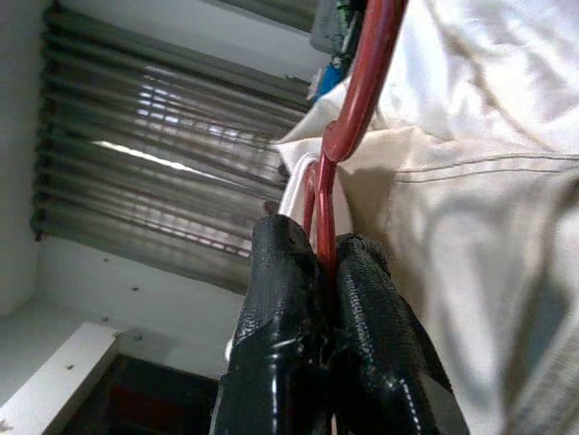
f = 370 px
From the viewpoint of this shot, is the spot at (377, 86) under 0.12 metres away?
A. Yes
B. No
A
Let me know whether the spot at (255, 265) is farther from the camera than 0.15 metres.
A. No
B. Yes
A
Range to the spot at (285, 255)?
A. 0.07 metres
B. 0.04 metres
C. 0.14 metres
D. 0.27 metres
A
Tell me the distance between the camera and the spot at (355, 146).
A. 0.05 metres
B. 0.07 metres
B
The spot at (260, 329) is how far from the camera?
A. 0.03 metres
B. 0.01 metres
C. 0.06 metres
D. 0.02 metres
C
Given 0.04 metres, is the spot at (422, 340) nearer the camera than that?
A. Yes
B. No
B
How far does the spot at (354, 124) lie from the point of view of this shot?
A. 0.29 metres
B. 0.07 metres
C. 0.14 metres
B
